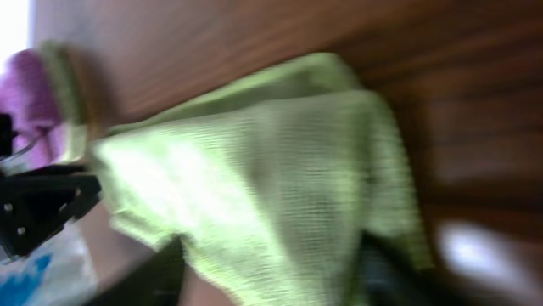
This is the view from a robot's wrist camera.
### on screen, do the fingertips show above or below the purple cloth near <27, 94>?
below

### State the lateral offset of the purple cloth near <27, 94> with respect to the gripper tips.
left 31cm

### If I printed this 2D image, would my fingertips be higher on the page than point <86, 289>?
yes

